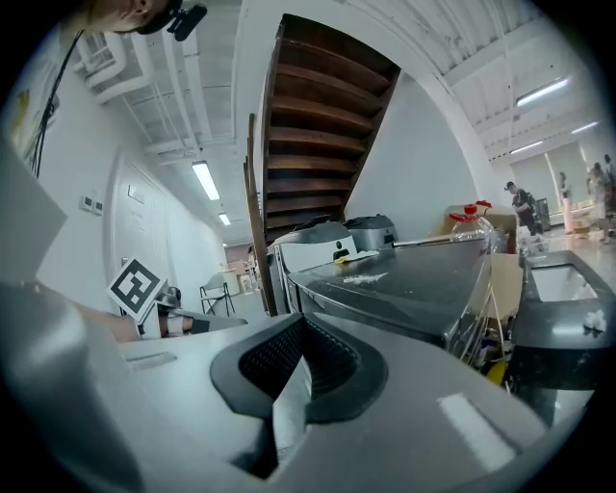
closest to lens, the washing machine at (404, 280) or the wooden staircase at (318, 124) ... The washing machine
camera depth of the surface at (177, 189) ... 185 cm
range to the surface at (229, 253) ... 377 cm
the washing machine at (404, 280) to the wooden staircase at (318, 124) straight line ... 144 cm
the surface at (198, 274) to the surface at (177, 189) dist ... 157 cm
